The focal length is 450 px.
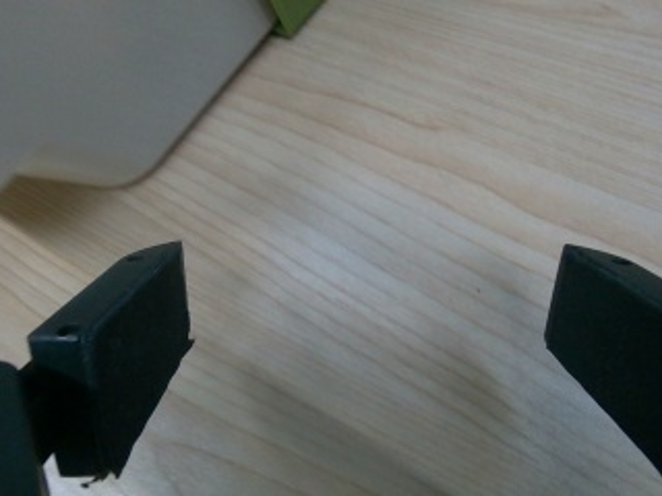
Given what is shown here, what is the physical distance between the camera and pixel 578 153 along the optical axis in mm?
150

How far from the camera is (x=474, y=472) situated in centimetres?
10.5

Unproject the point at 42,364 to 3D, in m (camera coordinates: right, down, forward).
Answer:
(-0.040, 0.016, 0.061)

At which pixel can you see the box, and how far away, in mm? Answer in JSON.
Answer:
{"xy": [69, 91], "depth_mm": 110}

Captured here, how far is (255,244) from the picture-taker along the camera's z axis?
0.137 metres

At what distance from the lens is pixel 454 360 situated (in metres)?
0.118

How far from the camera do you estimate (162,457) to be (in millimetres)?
108

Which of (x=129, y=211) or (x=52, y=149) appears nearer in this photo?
(x=52, y=149)

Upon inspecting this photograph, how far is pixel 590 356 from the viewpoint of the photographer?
0.084 metres

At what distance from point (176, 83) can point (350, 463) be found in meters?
0.123

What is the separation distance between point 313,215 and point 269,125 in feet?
0.139

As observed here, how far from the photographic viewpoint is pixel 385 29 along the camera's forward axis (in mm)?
185

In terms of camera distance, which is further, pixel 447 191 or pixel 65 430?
pixel 447 191

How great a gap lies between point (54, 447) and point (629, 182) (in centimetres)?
16.5

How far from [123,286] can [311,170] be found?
0.290 feet

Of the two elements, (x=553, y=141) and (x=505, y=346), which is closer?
(x=505, y=346)

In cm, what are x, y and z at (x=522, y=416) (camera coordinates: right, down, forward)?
(4.7, 4.1, 11.1)

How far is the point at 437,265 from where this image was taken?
0.432ft
